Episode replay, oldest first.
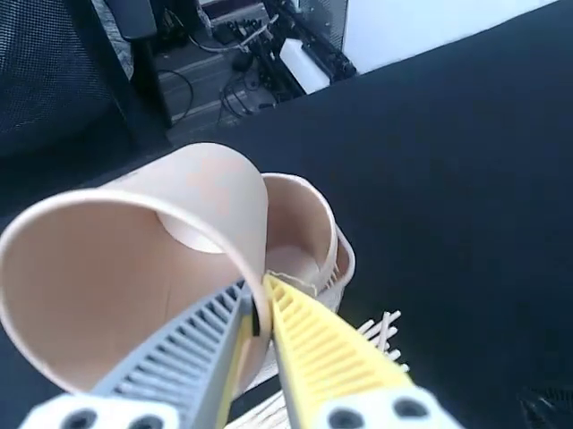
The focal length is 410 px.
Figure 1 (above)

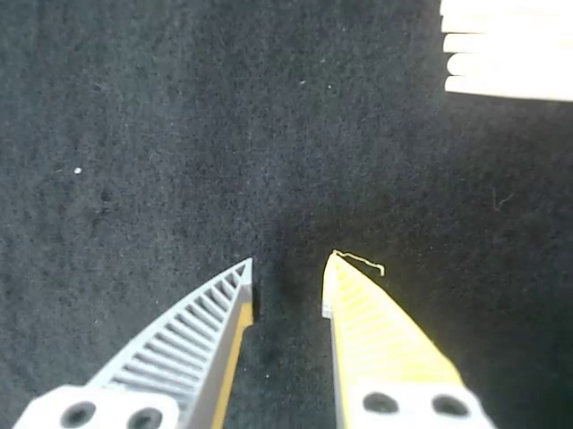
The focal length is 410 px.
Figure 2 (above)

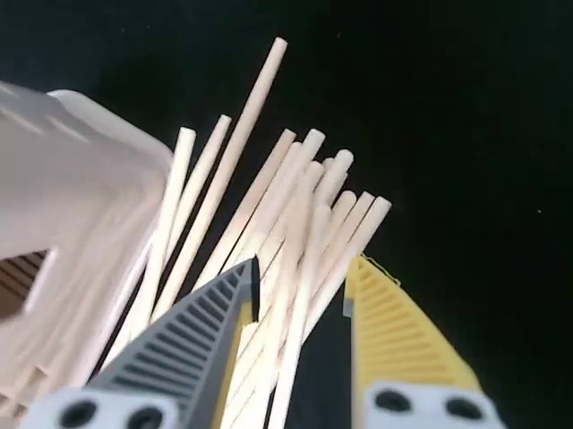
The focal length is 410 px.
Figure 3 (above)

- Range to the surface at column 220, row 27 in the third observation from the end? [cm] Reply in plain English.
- Along the camera's viewing axis, the surface at column 220, row 27 in the third observation from the end is 156.7 centimeters out.
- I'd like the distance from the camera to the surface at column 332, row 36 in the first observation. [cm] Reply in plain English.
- In camera coordinates, the surface at column 332, row 36 in the first observation has a depth of 127.9 centimeters.
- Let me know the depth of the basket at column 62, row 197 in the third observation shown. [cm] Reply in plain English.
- Judging by eye, the basket at column 62, row 197 in the third observation shown is 10.6 centimeters from the camera.
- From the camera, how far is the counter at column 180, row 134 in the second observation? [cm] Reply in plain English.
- Relative to the camera, the counter at column 180, row 134 in the second observation sits at a depth of 13.0 centimeters.
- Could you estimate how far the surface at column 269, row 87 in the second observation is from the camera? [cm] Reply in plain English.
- The surface at column 269, row 87 in the second observation sits 12.4 centimeters from the camera.
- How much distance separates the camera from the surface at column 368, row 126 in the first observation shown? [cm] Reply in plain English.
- Along the camera's viewing axis, the surface at column 368, row 126 in the first observation shown is 45.5 centimeters out.
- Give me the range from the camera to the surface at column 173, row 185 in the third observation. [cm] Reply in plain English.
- The surface at column 173, row 185 in the third observation lies at roughly 15.0 centimeters from the camera.
